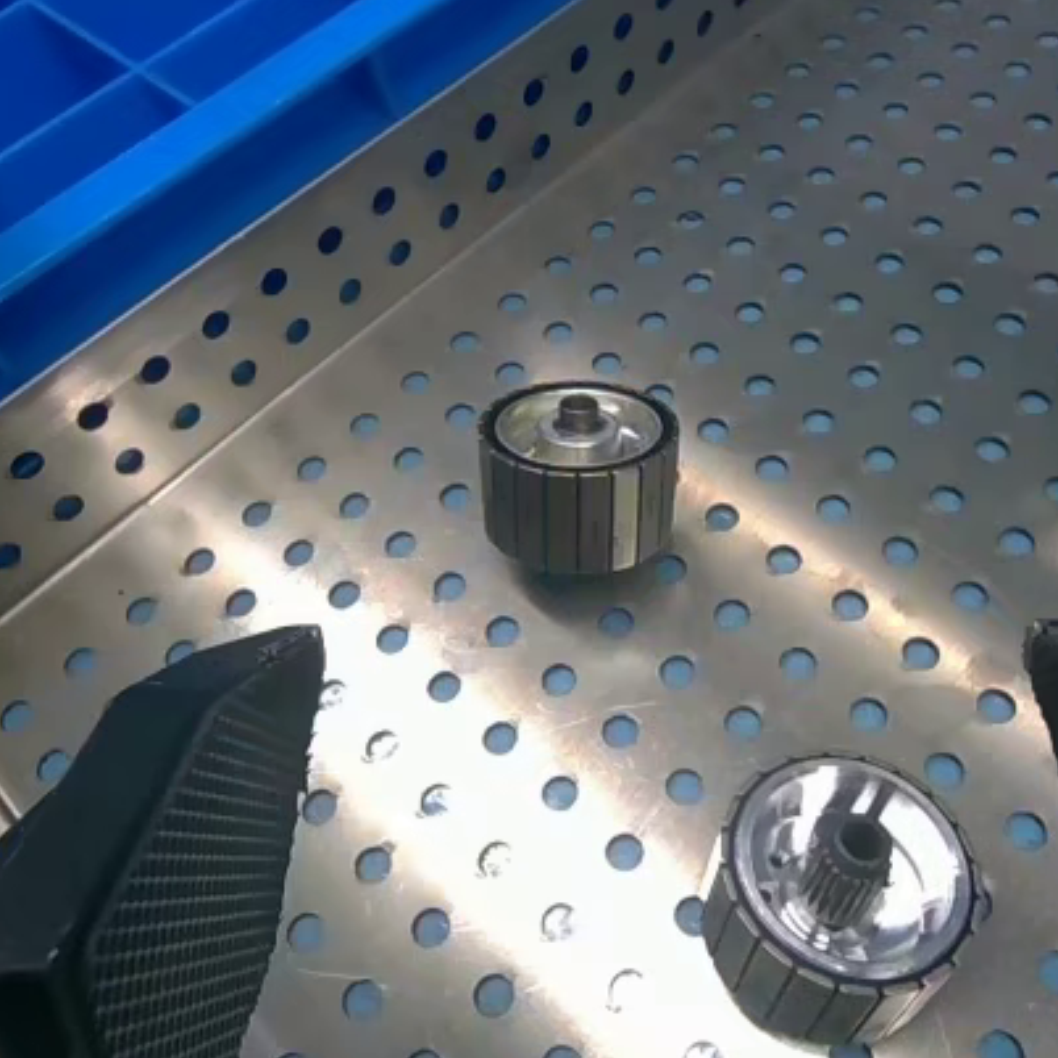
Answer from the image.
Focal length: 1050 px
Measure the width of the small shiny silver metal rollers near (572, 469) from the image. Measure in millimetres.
36 mm.
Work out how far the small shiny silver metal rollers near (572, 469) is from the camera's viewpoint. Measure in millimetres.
186 mm.
